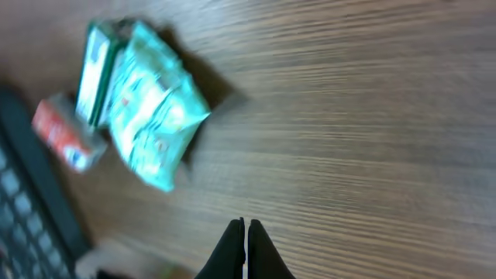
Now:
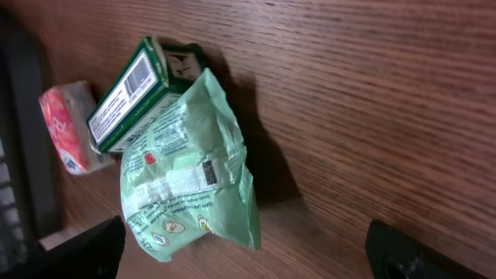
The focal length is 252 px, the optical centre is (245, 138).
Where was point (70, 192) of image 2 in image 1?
[85, 202]
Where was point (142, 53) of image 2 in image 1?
[93, 31]
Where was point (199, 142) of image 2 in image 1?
[149, 68]
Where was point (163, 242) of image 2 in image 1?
[159, 164]
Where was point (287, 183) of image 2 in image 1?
[218, 79]
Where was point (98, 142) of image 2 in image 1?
[88, 119]
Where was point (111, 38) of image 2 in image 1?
[69, 48]
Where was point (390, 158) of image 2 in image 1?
[257, 25]
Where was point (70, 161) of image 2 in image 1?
[74, 155]
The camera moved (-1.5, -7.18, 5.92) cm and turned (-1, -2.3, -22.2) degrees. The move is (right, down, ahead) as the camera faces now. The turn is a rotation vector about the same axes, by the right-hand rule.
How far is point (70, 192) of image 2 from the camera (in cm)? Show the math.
In image 1: (85, 202)
Lens distortion: small
With the camera's turn undone = (85, 202) rotated by (1, 2.3, 22.2) degrees = (88, 135)
Parallax in y = 135 - 192 = -57 px
Pixels from centre = 135 - 138 = -3 px
Depth = (focal length * move down - pixels from centre * move ahead) / parallax = (252 * (-7.18) - (-3) * 5.92) / (-57) = (-1809.36 - (-17.76)) / (-57) = -1791.6 / (-57) = 31.4 cm
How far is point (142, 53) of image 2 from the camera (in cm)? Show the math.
In image 1: (93, 31)
Lens distortion: small
With the camera's turn undone = (93, 31) rotated by (1, 2.3, 22.2) degrees = (156, -19)
Parallax in y = -19 - 53 = -72 px
Pixels from centre = -19 - 138 = -157 px
Depth = (focal length * move down - pixels from centre * move ahead) / parallax = (252 * (-7.18) - (-157) * 5.92) / (-72) = (-1809.36 - (-929.44)) / (-72) = -879.92 / (-72) = 12.2 cm
